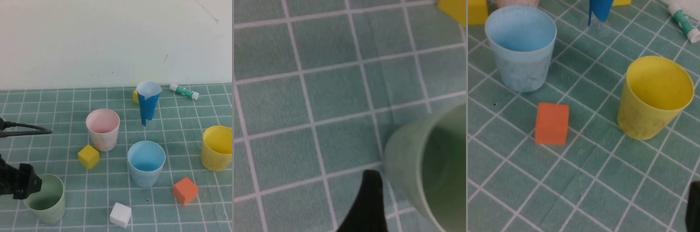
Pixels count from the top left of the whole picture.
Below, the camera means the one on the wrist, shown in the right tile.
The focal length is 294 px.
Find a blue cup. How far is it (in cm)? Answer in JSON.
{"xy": [521, 46], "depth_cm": 39.9}
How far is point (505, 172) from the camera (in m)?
0.33
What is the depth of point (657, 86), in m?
0.38
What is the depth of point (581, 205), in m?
0.33
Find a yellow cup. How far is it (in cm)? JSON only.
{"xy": [654, 97], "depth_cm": 39.2}
